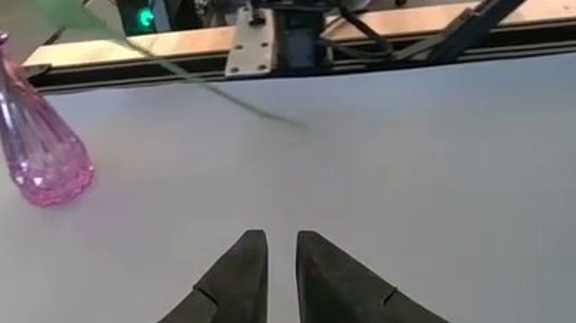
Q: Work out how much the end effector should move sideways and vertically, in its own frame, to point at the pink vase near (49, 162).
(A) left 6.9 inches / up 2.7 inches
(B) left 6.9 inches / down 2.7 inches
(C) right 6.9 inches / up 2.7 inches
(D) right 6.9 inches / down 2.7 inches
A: B
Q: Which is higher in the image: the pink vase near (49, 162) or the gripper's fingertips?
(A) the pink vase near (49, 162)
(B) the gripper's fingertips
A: A
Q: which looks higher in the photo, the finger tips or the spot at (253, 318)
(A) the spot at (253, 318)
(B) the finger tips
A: B
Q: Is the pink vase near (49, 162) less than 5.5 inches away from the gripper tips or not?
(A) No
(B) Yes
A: A
